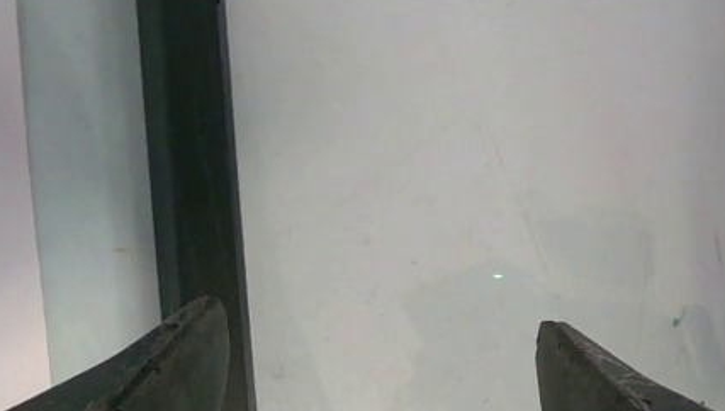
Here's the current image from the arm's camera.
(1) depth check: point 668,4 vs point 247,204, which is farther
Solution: point 668,4
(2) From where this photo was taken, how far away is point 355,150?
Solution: 22.0 centimetres
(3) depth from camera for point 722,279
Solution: 34.4 centimetres
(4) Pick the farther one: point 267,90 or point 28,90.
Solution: point 267,90
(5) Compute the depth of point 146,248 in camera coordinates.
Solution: 18.2 centimetres
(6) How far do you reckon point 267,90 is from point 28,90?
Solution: 6.1 centimetres
